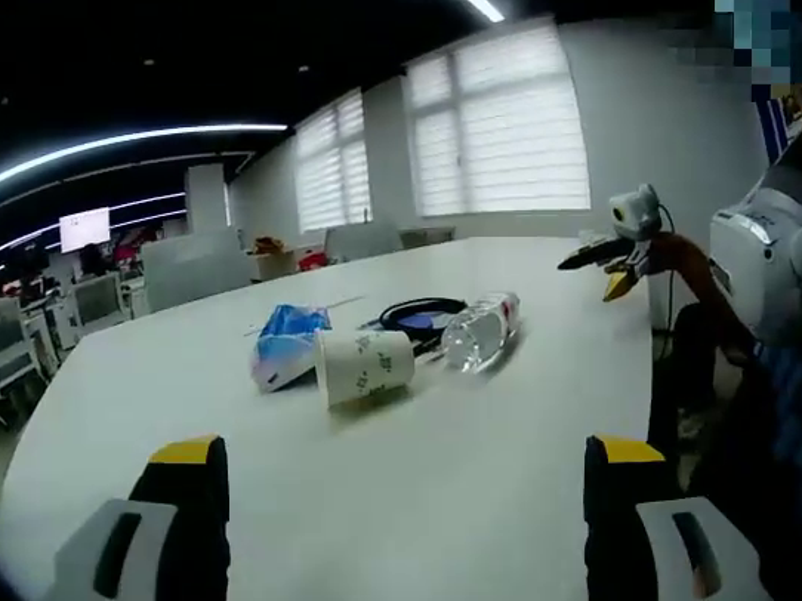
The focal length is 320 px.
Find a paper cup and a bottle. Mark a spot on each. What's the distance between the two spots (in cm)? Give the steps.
Paper cup: pixel (361, 363), depth ≈ 26.0 cm
Bottle: pixel (475, 335), depth ≈ 31.1 cm
Gap in the image plane ≈ 10.7 cm
Depth gap = 31.1 - 26.0 = 5.1 cm
Distance = √(gap in the image plane² + depth gap²) = √(10.7² + 5.1²) = 11.9 cm
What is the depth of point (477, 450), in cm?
20.2
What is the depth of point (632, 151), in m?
1.658
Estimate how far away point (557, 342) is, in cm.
35.8
